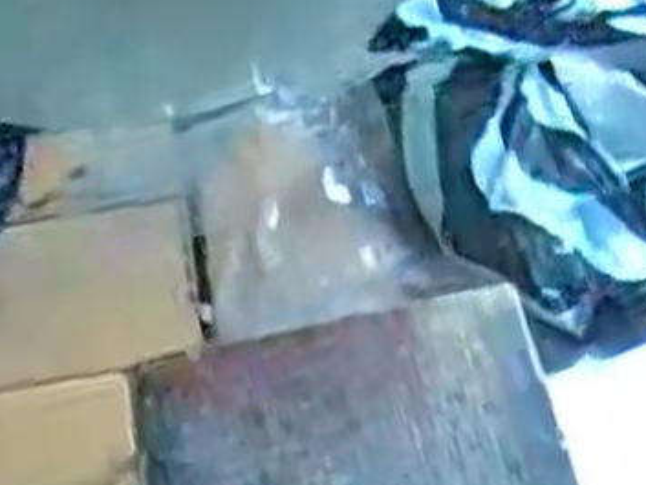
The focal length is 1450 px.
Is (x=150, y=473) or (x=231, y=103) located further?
(x=231, y=103)

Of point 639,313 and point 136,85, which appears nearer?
point 639,313

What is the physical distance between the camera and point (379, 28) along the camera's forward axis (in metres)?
0.818

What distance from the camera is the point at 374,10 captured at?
0.817 m

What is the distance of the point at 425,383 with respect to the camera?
2.080 feet

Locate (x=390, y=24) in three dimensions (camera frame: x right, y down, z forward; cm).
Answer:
(3.8, -12.2, 81.4)

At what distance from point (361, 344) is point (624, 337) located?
0.140 m

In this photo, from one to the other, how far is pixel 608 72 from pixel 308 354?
23.3 cm

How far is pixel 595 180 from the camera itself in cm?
71.2

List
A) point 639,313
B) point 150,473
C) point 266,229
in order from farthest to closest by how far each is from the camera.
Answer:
point 266,229
point 639,313
point 150,473

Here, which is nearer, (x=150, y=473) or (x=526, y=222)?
(x=150, y=473)

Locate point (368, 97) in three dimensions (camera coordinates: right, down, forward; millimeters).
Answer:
(26, -82, 828)

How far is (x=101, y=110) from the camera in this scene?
32.94 inches

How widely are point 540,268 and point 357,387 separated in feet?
0.404

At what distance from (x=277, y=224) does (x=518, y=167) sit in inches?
5.66

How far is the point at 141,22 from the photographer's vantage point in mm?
821

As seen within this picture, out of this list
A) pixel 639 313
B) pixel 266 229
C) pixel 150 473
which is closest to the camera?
pixel 150 473

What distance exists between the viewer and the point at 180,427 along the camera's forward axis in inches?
24.66

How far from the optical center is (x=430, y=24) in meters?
0.783

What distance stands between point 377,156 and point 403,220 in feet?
0.157

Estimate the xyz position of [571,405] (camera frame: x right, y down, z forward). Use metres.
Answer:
(0.119, 0.078, 0.687)

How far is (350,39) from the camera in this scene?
0.825 meters

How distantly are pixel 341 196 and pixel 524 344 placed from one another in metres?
0.185
